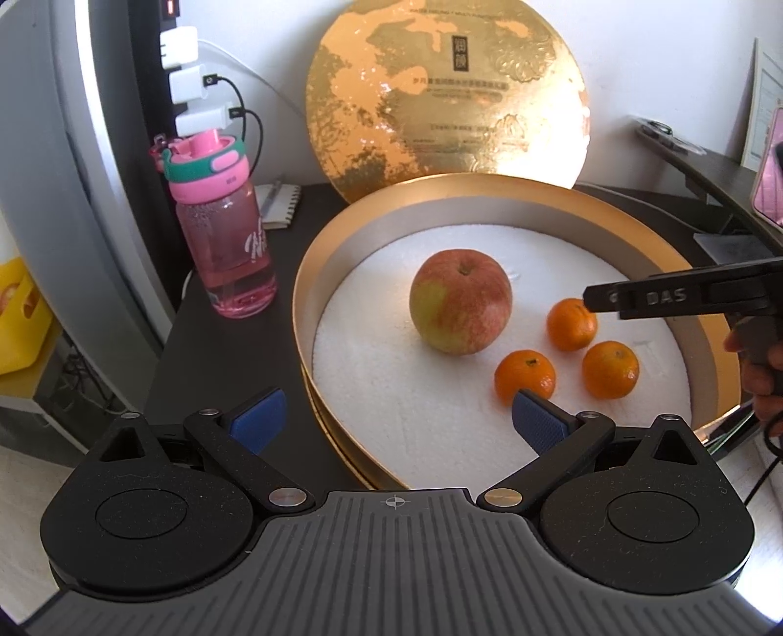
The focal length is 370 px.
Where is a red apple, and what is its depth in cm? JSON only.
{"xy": [460, 290], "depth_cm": 24.7}
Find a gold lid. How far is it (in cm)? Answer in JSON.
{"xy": [417, 87], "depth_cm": 36.6}
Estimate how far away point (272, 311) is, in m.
0.339
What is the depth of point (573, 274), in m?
0.362
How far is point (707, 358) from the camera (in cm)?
23.7
